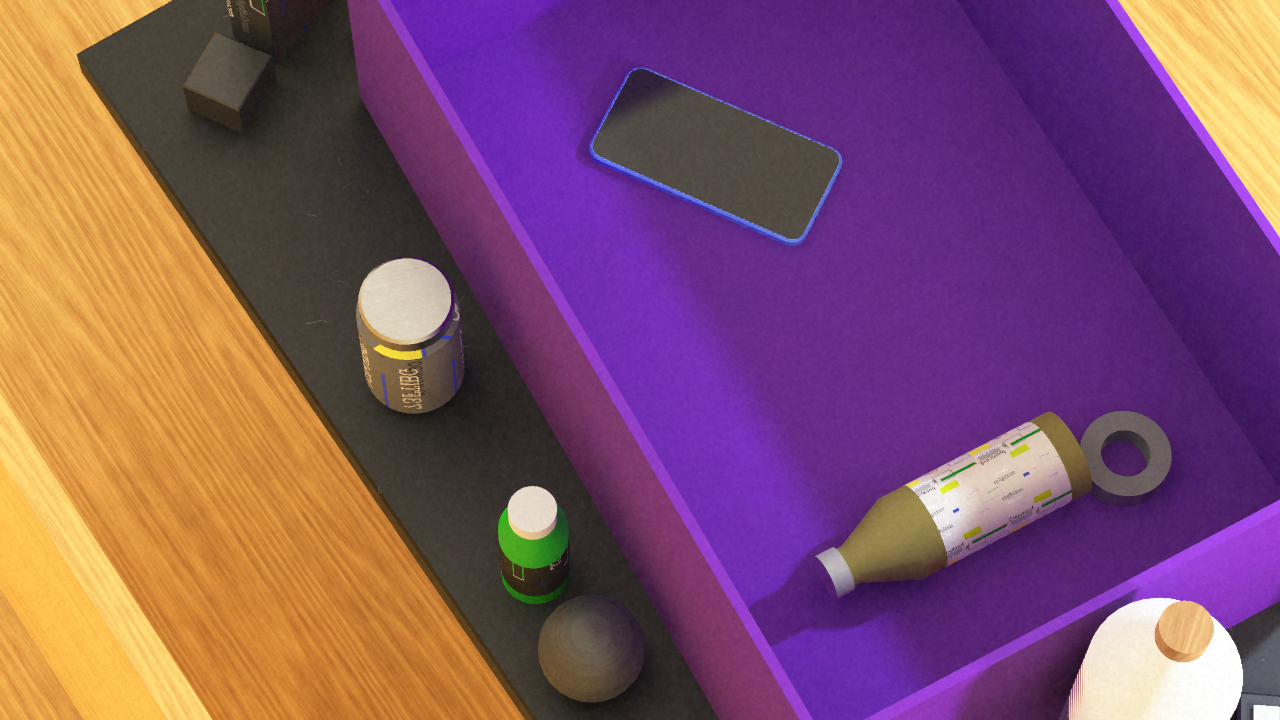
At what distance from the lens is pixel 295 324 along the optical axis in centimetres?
224.0

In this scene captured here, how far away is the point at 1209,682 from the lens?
186.9 cm

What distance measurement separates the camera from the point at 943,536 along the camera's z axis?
2128 millimetres

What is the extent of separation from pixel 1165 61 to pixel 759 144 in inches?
34.43

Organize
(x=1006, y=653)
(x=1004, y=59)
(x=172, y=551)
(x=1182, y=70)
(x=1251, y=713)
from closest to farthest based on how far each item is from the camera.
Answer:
(x=1006, y=653), (x=1251, y=713), (x=1004, y=59), (x=172, y=551), (x=1182, y=70)

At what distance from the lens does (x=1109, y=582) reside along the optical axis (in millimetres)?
2172

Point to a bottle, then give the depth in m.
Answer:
(961, 507), 2.130 m

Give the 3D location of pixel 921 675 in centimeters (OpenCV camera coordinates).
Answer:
(17.7, 19.9, 214.6)

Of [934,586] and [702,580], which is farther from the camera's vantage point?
[934,586]

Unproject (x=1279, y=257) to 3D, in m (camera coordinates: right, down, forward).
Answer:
(0.380, -0.061, 2.026)

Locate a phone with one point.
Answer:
(716, 156)

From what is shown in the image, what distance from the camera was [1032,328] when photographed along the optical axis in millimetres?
2241

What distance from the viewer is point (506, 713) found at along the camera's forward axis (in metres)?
2.808

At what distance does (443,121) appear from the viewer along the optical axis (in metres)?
2.069

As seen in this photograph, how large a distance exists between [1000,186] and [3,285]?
1.043 m

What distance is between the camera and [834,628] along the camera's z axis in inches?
84.95

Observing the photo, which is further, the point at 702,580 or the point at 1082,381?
the point at 1082,381

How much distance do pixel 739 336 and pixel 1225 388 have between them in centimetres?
31.7

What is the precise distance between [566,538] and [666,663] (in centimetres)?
11.5
